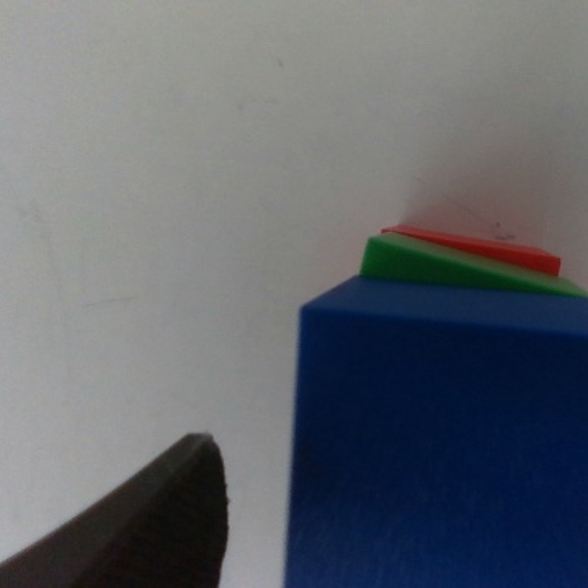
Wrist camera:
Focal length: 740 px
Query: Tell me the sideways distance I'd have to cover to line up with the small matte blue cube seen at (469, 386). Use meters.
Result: 0.006m right
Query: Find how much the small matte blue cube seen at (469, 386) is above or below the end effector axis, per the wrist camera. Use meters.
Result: 0.010m up
